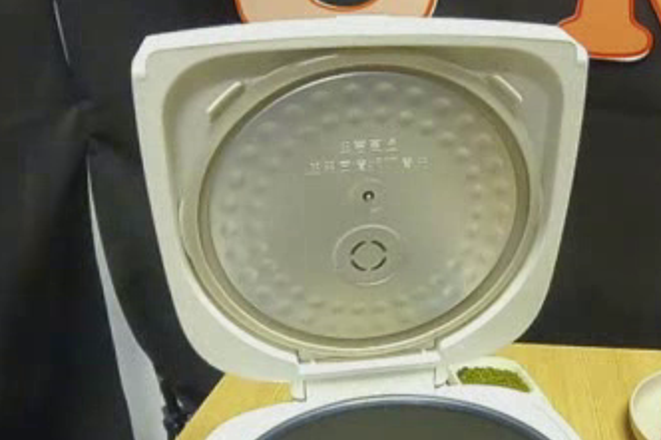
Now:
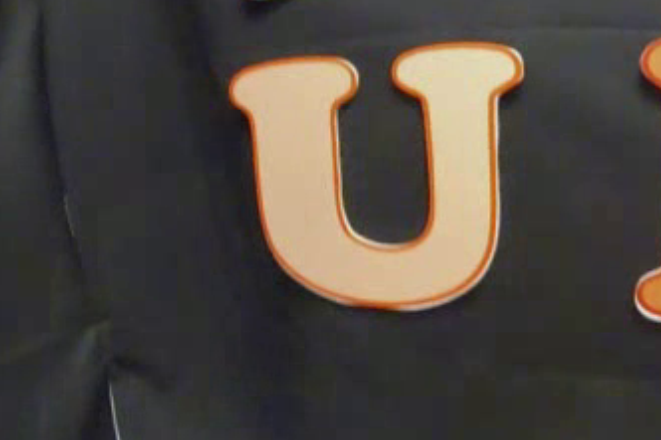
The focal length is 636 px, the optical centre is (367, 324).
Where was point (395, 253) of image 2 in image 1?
[351, 11]
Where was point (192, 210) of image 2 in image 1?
[170, 5]
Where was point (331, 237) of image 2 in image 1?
[296, 3]
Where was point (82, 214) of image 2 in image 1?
[70, 17]
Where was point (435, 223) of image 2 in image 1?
out of view
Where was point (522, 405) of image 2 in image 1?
hidden
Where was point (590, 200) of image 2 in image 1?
out of view
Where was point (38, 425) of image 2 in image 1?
[25, 196]
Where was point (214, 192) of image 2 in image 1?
out of view
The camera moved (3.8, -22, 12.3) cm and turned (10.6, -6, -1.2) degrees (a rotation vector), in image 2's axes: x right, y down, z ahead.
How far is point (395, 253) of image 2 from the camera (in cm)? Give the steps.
Same point in image 1: (351, 11)
Lens distortion: too large to triangulate
Depth ~ 69.4 cm
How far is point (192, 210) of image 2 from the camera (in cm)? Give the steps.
Same point in image 1: (170, 5)
Lens distortion: too large to triangulate
Depth ~ 82.3 cm
